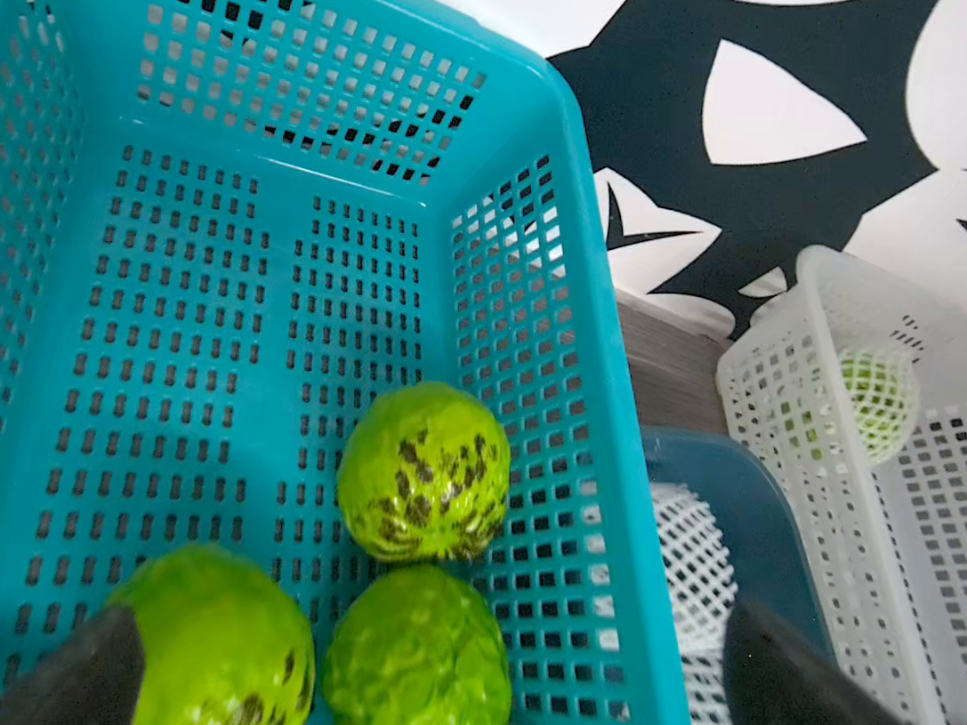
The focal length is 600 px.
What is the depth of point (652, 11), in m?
0.29
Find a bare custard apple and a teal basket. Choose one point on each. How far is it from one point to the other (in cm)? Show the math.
Bare custard apple: pixel (424, 472), depth ≈ 23.2 cm
Teal basket: pixel (222, 198), depth ≈ 31.4 cm
Difference in the image plane ≈ 15.5 cm
Depth difference = 31.4 - 23.2 = 8.2 cm
Distance = √(difference in the image plane² + depth difference²) = √(15.5² + 8.2²) = 17.5 cm
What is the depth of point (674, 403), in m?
0.42
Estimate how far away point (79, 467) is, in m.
0.24
